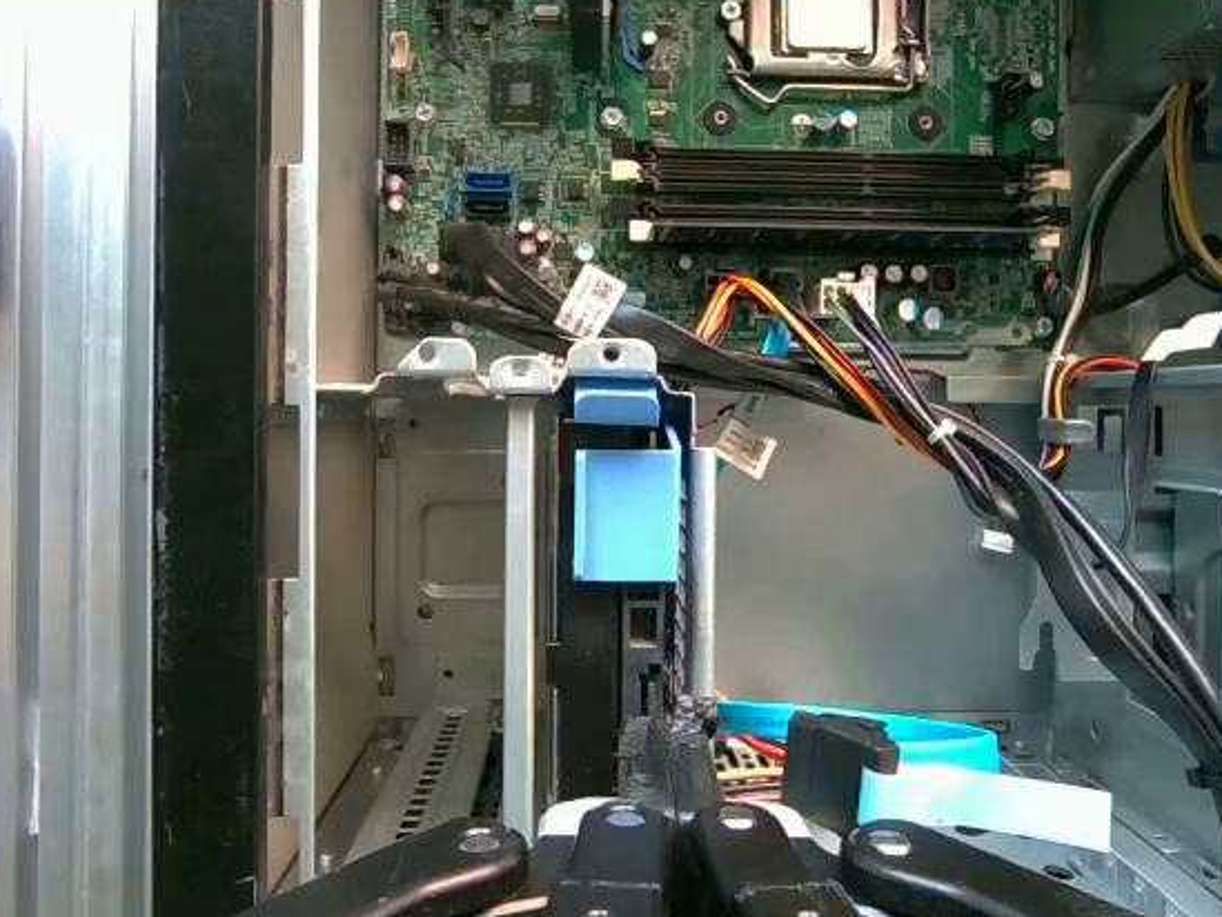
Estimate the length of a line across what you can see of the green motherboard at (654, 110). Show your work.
True size ≈ 24.2 cm
Endpoints: (386, 110), (1056, 110)
Size in the image = 1056 − 386 = 670 px
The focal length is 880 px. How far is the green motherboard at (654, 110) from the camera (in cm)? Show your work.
Distance from the camera = focal length × true size / size in the image = 880 × 24.2 / 670 = 31.8 cm
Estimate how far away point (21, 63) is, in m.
0.320
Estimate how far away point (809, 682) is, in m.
0.336
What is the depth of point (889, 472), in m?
0.336
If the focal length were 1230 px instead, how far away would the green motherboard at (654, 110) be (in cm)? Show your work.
Distance from the camera = focal length × true size / size in the image = 1230 × 24.2 / 670 = 44.4 cm
